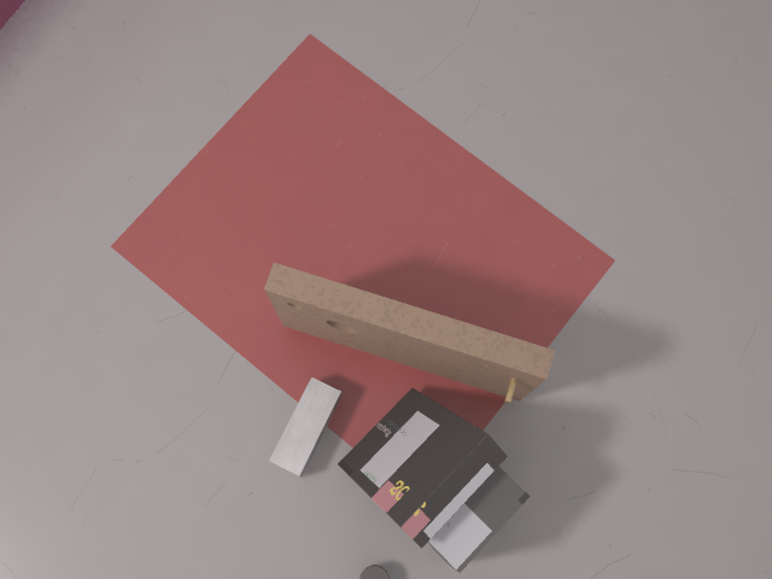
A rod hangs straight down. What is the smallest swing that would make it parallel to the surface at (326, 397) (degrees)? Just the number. 90
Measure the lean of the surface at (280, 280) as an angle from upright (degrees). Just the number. 90
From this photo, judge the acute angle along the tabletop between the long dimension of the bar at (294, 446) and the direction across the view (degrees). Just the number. 64
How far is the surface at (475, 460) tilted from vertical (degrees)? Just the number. 58
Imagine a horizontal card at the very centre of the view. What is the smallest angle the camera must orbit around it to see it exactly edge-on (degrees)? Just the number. 75
